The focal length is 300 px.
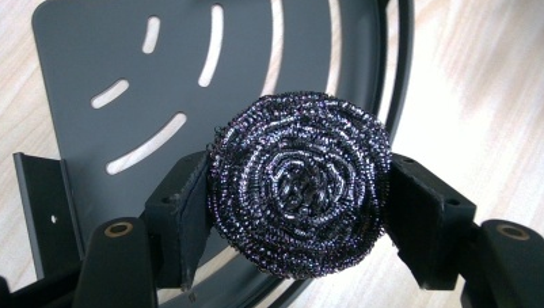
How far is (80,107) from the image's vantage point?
17.6 cm

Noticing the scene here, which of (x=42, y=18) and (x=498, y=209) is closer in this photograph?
(x=42, y=18)

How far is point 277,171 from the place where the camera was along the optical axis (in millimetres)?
84

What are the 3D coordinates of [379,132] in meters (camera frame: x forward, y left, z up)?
(0.087, -0.032, 0.006)

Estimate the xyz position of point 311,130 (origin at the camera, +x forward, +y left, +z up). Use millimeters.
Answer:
(84, -11, 7)

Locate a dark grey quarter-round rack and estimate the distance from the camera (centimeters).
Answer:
(117, 52), 18.2 centimeters

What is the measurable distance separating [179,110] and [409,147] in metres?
0.154

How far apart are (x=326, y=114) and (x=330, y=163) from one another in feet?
0.046

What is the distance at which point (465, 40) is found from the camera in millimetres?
216

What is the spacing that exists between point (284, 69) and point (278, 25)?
31mm

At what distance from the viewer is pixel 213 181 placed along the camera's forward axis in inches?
3.49

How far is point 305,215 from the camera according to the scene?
0.085 m

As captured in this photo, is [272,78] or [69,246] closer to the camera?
[69,246]

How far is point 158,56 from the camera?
0.185 metres

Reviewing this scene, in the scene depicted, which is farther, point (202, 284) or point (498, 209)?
point (498, 209)

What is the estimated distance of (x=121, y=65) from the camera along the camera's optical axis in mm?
182

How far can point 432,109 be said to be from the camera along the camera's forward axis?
0.679 feet

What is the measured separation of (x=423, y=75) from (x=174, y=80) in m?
0.171
